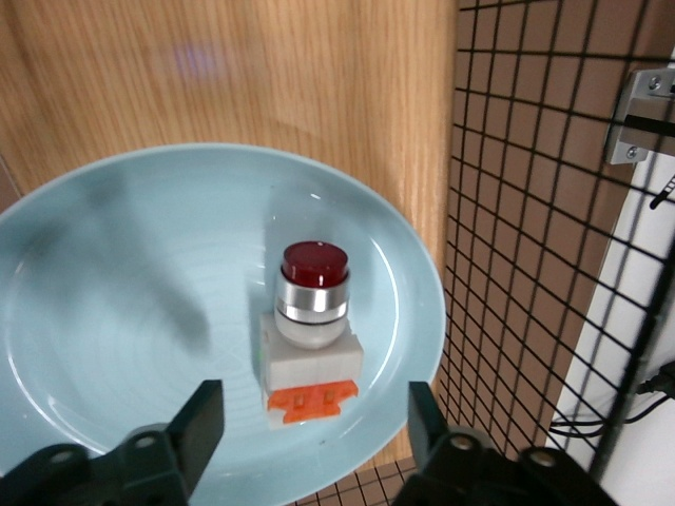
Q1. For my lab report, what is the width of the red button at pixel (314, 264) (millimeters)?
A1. 22mm.

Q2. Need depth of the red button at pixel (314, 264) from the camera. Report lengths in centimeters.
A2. 14.0cm.

